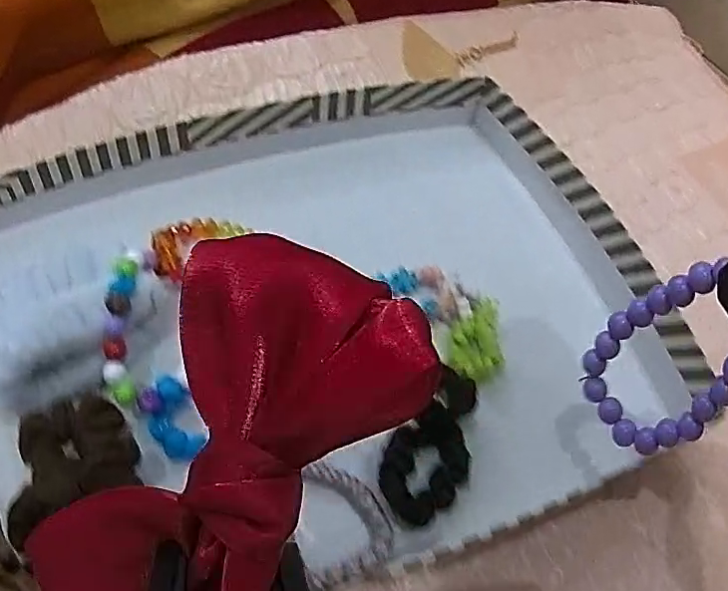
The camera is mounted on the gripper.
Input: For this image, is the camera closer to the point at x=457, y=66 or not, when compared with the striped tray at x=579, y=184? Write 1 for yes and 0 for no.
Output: 0
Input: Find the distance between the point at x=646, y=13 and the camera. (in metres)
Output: 0.51 m
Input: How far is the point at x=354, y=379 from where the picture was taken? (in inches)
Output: 4 in
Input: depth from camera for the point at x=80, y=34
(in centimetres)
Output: 30 cm
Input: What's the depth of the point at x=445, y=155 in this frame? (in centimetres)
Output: 35 cm
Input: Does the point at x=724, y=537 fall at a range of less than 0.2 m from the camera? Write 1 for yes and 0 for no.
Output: 0
